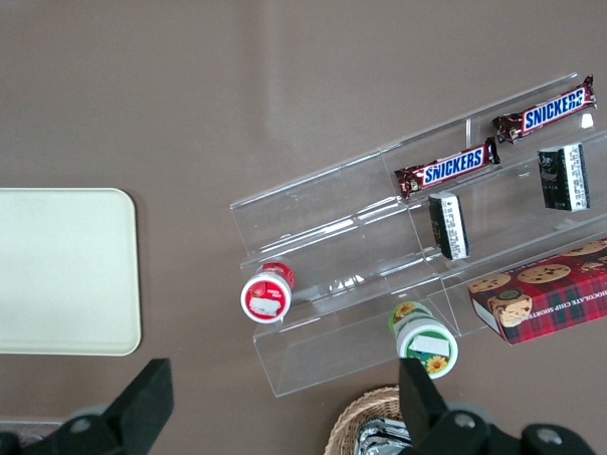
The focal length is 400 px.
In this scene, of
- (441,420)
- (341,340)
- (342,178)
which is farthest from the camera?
(342,178)

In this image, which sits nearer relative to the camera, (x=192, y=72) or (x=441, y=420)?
(x=441, y=420)

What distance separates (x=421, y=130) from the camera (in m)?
0.54

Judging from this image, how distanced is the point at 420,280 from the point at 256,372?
28.3cm

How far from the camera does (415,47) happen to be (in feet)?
1.75

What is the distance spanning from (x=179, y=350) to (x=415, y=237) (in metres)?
0.39

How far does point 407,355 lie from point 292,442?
353 mm

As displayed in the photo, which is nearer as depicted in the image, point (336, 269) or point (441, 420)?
point (441, 420)

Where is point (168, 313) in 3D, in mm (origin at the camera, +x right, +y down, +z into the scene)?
(-202, 130, 606)

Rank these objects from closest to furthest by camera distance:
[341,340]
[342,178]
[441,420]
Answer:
[441,420], [341,340], [342,178]

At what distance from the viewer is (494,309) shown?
1.223 ft

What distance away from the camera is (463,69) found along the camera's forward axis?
0.53 meters

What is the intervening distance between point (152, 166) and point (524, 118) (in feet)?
1.62

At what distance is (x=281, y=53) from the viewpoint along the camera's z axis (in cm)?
54.6

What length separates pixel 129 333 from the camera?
0.61m

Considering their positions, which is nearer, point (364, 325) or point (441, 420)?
point (441, 420)

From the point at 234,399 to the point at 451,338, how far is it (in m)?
0.40

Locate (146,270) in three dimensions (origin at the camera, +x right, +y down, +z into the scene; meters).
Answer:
(-0.233, 0.064, 0.600)

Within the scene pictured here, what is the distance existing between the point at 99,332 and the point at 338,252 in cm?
38.2

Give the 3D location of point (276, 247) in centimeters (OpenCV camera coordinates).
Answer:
(-3.8, 2.9, 57.5)

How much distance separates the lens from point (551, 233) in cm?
53.0

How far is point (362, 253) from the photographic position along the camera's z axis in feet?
1.89

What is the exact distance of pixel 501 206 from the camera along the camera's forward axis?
551mm
